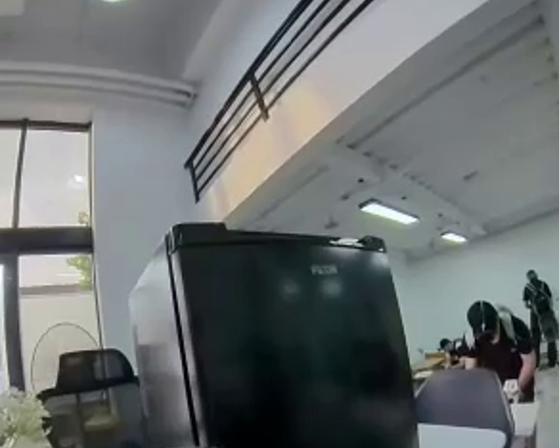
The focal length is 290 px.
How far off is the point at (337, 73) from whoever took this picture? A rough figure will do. The point at (337, 73) sits about 198 centimetres away.
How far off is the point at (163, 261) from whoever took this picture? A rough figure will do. The point at (163, 261) sits about 34 centimetres away.
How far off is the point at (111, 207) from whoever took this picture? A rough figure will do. The point at (111, 207) sits about 321 centimetres away.
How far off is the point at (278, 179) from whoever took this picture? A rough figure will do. The point at (278, 179) sits about 254 centimetres away.
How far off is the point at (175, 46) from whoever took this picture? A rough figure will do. The point at (175, 46) sits about 421 centimetres away.
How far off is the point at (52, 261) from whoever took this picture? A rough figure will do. The point at (52, 261) sits about 266 centimetres away.
